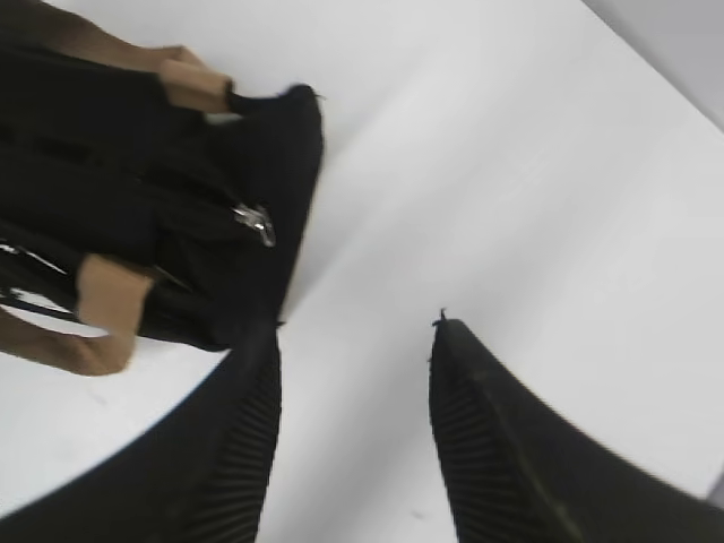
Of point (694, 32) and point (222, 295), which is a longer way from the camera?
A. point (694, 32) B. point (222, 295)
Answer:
A.
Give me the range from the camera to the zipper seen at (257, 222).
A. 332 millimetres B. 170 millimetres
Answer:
A.
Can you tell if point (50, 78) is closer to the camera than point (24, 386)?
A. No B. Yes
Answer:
B.
